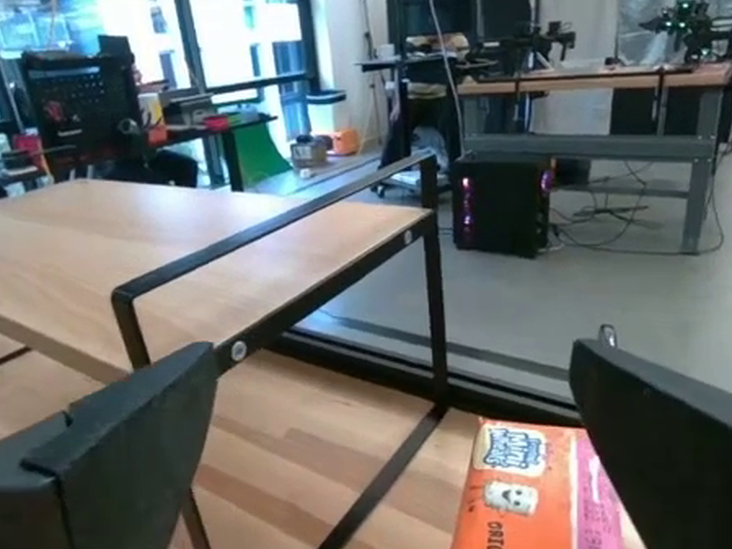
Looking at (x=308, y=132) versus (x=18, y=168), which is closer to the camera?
(x=18, y=168)

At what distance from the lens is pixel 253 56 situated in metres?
4.320

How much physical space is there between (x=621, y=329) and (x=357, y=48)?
11.739 ft

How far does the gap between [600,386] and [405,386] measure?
310 mm

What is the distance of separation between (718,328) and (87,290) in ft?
7.553

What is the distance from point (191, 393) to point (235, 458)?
0.911ft

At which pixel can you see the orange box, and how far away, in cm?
(527, 491), 14.7 cm

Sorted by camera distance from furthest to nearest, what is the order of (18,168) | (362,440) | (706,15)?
(706,15) > (18,168) > (362,440)

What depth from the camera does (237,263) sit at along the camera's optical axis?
0.262 m

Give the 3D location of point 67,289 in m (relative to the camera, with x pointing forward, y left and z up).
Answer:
(0.252, 0.147, -0.007)

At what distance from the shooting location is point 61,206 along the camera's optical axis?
1.376 ft

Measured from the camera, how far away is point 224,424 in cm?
37.9

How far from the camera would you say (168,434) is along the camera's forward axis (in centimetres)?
8.4

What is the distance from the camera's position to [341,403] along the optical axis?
0.391m

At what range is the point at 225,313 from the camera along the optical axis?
21.1 cm

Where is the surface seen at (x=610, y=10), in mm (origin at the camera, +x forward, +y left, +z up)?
(3121, -1439, 1558)

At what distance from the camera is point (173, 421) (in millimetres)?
85

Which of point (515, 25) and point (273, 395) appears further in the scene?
point (515, 25)
